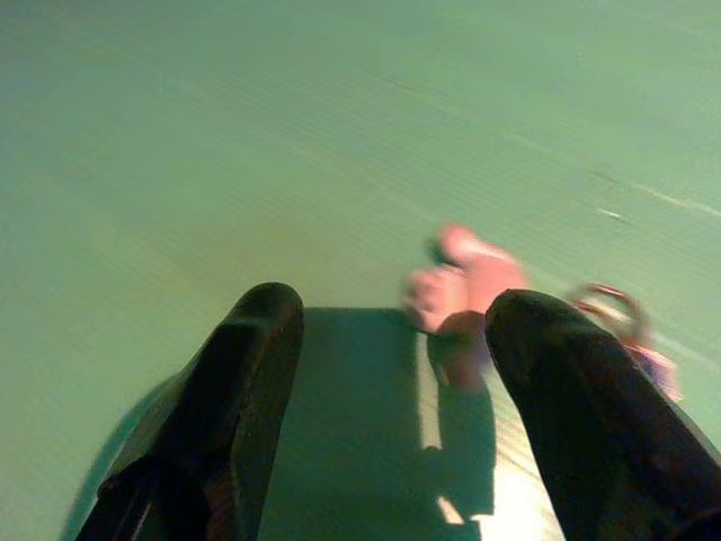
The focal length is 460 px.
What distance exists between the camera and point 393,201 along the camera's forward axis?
173 mm

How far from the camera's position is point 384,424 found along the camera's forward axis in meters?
0.13

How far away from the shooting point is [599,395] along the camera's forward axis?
6.4 centimetres

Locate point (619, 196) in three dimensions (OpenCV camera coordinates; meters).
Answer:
(0.091, -0.026, 0.163)

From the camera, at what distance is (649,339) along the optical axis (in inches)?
5.45

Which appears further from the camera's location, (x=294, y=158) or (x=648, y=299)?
(x=294, y=158)

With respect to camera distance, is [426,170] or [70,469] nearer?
[70,469]

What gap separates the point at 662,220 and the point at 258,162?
0.15m

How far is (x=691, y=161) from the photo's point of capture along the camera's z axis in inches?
6.53

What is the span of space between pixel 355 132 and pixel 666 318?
0.13 metres

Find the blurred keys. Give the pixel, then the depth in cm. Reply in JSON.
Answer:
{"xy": [474, 287], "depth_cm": 14.3}

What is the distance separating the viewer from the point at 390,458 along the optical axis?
0.13m

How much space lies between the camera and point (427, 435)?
0.13 meters

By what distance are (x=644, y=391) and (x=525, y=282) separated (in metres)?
0.09

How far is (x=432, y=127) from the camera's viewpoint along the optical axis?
7.36 inches

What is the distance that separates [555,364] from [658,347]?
3.37 inches

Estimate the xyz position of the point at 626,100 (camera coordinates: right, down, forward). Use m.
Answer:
(0.105, -0.068, 0.181)

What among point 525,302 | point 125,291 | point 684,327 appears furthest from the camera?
point 125,291
